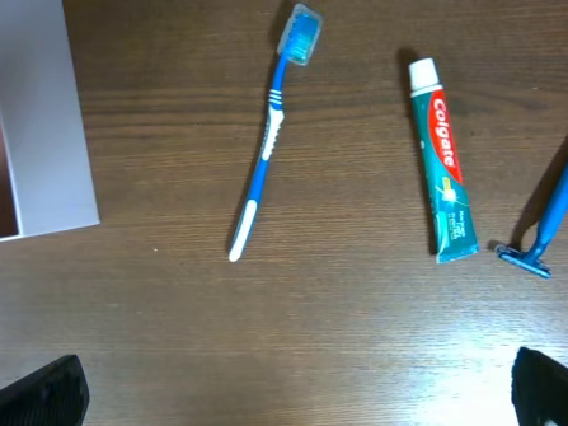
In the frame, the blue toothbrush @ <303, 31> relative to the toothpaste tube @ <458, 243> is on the left.
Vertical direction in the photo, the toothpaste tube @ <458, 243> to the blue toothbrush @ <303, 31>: up.
